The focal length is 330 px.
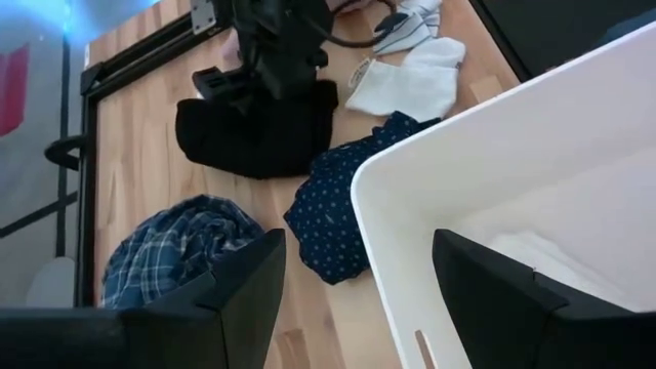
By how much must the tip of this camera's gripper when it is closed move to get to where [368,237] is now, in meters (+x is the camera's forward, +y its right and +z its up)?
(0.093, 0.013, -0.011)

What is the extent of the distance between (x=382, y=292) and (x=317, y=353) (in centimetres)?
25.7

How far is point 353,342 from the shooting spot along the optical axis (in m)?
0.388

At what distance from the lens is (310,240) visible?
38.1 centimetres

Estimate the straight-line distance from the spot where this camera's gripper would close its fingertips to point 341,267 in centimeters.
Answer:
27.3

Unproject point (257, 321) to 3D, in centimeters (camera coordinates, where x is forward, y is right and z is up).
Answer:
(7.8, -1.7, -3.1)

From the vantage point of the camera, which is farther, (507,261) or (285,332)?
(285,332)

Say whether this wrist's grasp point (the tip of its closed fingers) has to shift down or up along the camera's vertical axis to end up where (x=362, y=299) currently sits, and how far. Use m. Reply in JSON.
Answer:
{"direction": "down", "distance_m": 0.117}

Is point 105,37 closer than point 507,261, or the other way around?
point 507,261

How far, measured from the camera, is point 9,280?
1885 millimetres

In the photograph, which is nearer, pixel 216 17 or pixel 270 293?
pixel 270 293

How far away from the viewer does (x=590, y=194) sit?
0.332 metres

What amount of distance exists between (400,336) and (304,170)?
12.50 inches

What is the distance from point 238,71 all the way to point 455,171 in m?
0.307

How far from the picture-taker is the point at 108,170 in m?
0.629

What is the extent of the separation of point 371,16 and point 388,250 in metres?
0.428

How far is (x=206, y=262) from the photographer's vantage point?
414 mm

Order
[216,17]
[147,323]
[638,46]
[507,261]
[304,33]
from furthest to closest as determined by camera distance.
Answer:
[216,17]
[304,33]
[638,46]
[507,261]
[147,323]

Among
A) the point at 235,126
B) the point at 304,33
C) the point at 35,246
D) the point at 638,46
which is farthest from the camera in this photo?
the point at 35,246

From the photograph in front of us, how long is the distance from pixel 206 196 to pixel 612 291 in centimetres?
46.2

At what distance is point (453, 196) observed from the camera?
0.315m

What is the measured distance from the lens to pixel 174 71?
2.137ft

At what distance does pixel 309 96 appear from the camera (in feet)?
1.540

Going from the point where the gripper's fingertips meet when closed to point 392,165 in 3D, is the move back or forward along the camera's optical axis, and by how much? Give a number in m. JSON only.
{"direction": "forward", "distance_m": 0.118}

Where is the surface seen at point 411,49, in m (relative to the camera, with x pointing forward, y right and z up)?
(0.478, 0.117, 0.199)

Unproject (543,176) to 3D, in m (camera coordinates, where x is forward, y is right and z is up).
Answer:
(0.326, 0.211, 0.010)

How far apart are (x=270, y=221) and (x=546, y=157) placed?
344 millimetres
